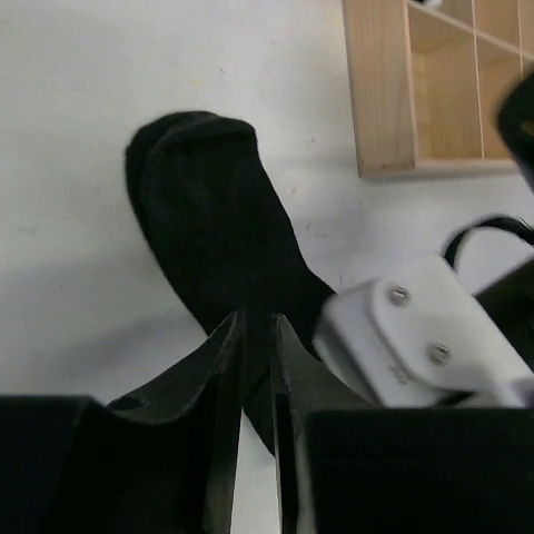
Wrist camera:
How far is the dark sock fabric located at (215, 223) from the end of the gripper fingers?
Close to 4.4 in.
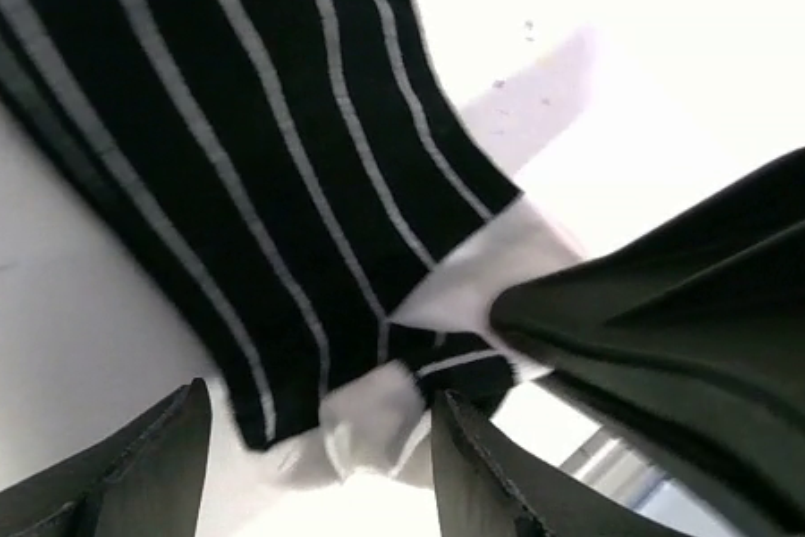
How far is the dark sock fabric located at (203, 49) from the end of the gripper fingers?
Close to 2.9 in.
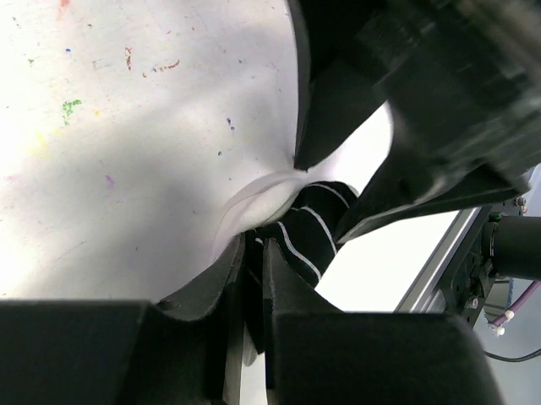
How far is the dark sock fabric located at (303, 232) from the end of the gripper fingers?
Close to 0.9 in.
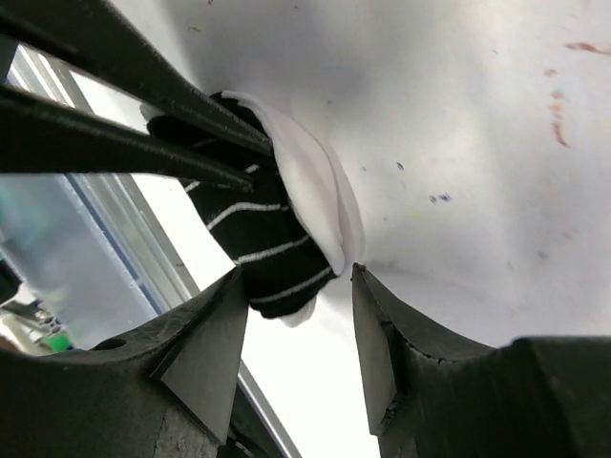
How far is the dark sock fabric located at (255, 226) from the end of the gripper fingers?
Close to 1.2 in.
